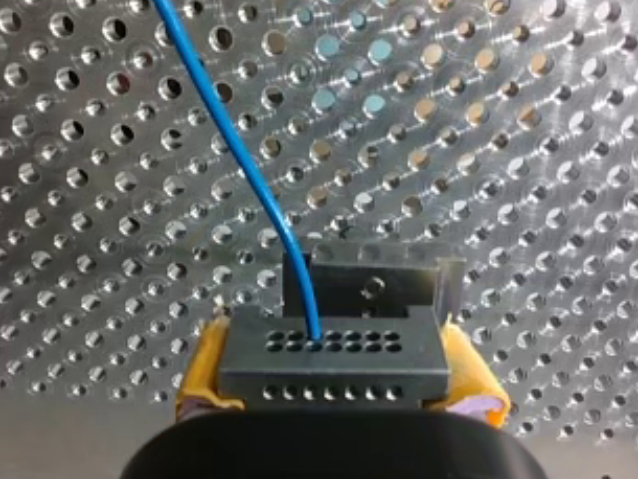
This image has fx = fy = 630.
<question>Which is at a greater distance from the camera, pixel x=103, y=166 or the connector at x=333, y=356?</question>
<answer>Pixel x=103, y=166.</answer>
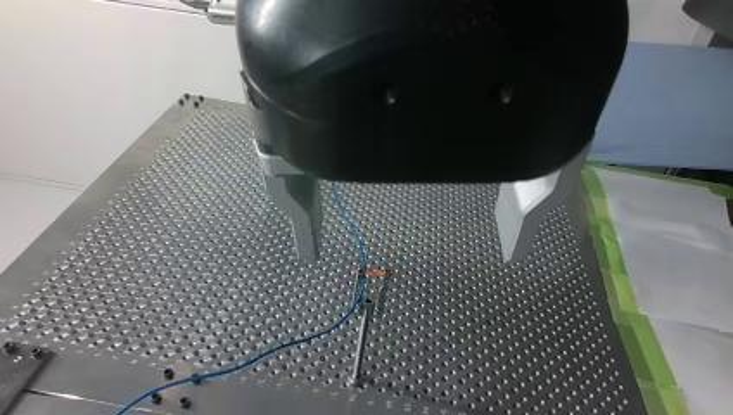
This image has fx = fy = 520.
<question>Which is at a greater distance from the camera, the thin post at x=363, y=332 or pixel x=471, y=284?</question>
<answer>Pixel x=471, y=284.</answer>
